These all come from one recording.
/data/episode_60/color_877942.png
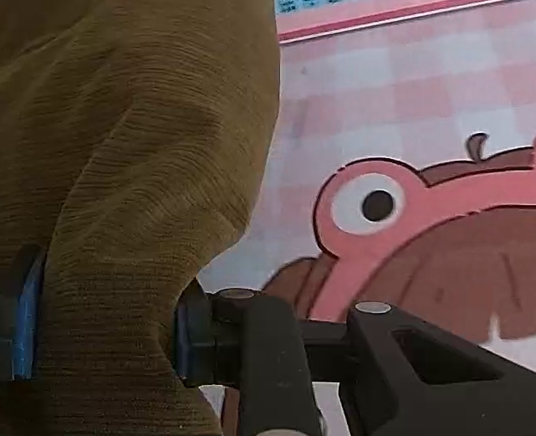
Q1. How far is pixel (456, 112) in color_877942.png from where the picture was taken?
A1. 26.5 centimeters

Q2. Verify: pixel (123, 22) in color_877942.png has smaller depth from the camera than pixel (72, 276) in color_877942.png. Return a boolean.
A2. false

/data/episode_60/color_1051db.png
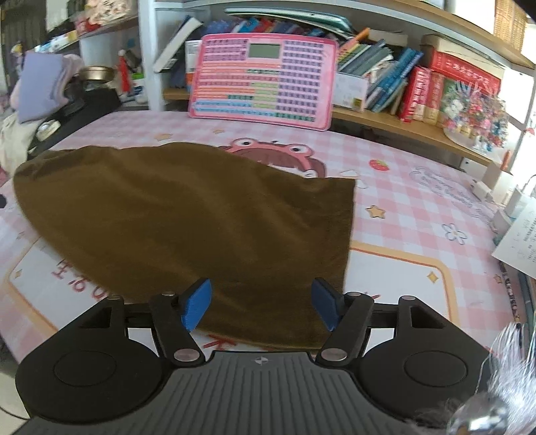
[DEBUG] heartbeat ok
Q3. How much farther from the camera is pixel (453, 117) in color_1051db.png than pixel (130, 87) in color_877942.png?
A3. 25.9 centimeters

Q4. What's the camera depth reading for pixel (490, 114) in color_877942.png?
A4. 26.0 centimeters

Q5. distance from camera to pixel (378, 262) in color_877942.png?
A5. 23.4 centimeters

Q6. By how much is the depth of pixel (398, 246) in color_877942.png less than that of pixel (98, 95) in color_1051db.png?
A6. 37.0 centimeters

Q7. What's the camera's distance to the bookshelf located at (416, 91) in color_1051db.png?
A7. 42.4 centimeters

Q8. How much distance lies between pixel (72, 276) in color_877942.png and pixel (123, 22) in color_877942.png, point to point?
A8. 6.7 centimeters

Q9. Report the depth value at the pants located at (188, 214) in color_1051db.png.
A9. 25.4 centimeters

